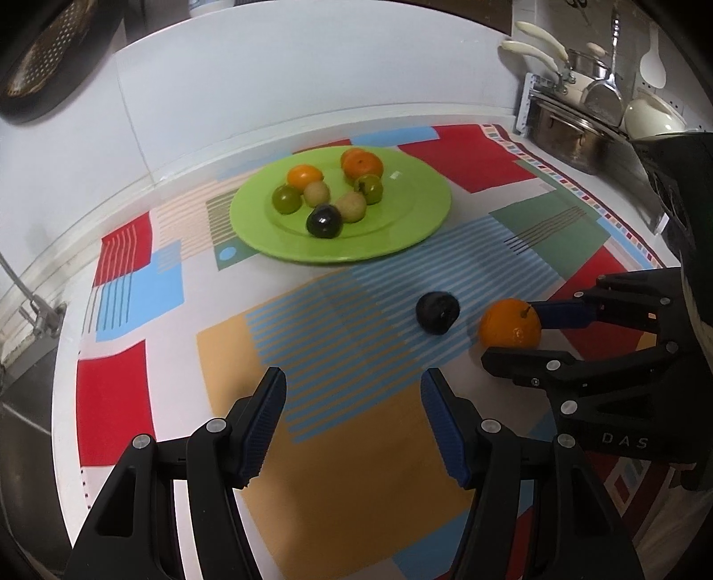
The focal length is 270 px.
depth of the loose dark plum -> 15.6 cm
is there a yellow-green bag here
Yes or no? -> no
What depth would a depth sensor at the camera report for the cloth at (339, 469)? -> 12.4 cm
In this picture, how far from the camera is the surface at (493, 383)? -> 14.7 cm
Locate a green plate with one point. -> (415, 210)
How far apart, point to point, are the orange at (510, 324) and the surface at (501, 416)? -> 5.5 cm
